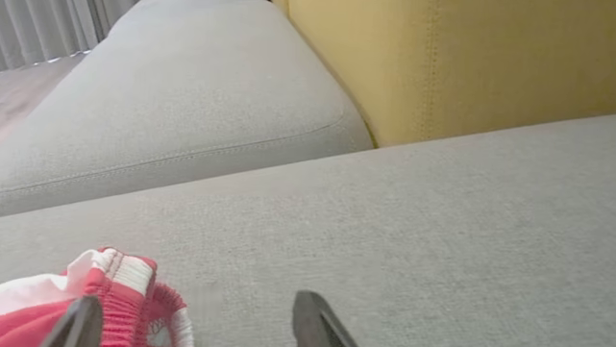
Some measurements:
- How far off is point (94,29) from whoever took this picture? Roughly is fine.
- 3471 mm.
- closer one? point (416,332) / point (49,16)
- Point (416,332).
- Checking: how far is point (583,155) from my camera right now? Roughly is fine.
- 379 mm.
